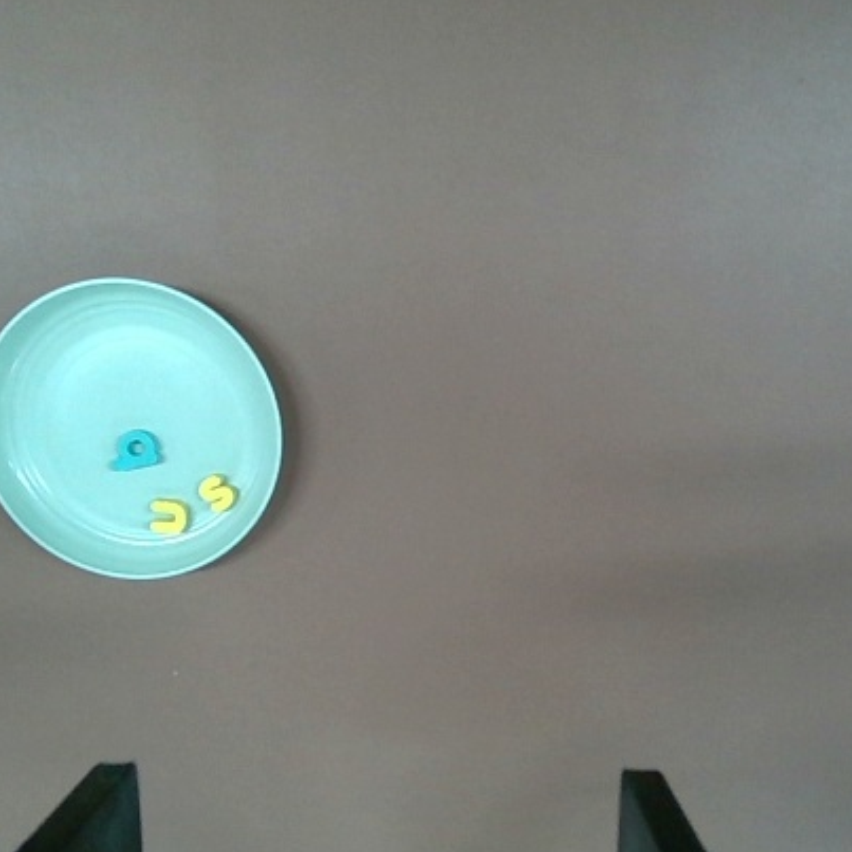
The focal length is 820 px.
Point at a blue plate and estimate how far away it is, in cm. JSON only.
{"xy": [123, 396], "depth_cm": 54.4}
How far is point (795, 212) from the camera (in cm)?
53.5
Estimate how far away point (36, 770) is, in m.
0.62
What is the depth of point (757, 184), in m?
0.53
